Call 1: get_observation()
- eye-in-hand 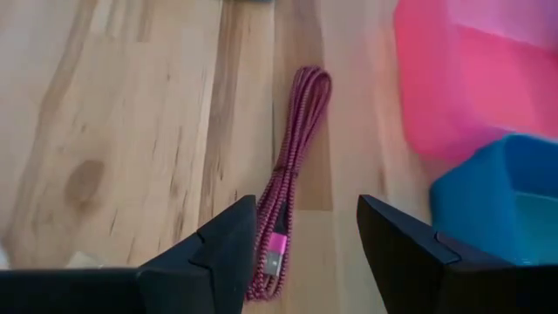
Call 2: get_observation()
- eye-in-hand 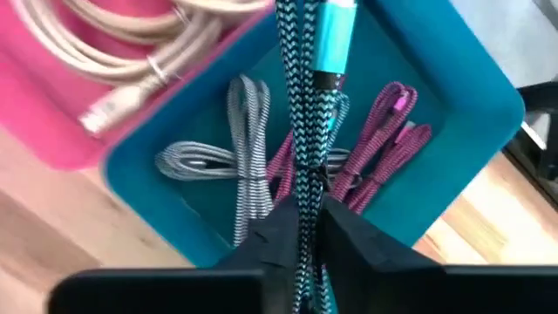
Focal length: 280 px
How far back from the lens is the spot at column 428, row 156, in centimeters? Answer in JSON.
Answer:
{"estimate_cm": 26.2}
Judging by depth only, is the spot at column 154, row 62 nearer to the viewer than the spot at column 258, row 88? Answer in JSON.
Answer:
{"estimate": true}
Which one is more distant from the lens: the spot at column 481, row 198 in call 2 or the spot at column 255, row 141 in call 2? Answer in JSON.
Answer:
{"estimate": "spot at column 481, row 198 in call 2"}
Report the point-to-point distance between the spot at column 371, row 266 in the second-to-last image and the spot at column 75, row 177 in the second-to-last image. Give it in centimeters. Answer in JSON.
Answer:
{"estimate_cm": 16.7}
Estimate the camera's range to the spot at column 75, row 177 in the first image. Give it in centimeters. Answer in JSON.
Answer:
{"estimate_cm": 16.3}
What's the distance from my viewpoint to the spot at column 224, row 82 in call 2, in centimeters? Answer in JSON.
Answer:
{"estimate_cm": 22.3}
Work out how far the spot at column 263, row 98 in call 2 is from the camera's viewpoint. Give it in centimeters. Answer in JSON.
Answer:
{"estimate_cm": 22.3}
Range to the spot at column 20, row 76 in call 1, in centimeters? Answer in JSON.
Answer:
{"estimate_cm": 17.5}
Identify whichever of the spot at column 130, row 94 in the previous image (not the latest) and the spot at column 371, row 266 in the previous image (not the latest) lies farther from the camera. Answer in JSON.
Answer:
{"estimate": "spot at column 130, row 94 in the previous image (not the latest)"}
